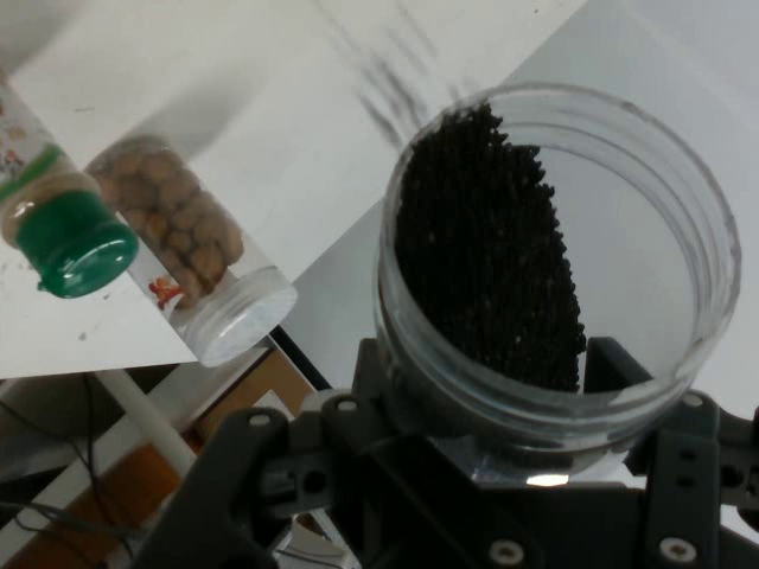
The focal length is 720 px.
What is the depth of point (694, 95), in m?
0.986
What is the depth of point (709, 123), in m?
0.981
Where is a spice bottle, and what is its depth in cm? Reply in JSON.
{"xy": [56, 218], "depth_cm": 25.2}
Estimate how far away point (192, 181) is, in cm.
40.4
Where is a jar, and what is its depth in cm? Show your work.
Position in the image: (215, 285)
Opposite edges: (105, 150), (259, 340)
Apparent span = sqrt((259 - 105)^2 + (340 - 150)^2) = 245 px
Real span: about 13.2 cm
Depth = focal length * real span / apparent span = 720 * 13.2 / 245 = 38.8 cm
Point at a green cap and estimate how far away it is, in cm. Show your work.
Position in the image: (72, 240)
Opposite edges: (55, 198), (100, 287)
Apparent span = sqrt((100 - 55)^2 + (287 - 198)^2) = 100 px
Real span: about 3.6 cm
Depth = focal length * real span / apparent span = 720 * 3.6 / 100 = 25.9 cm
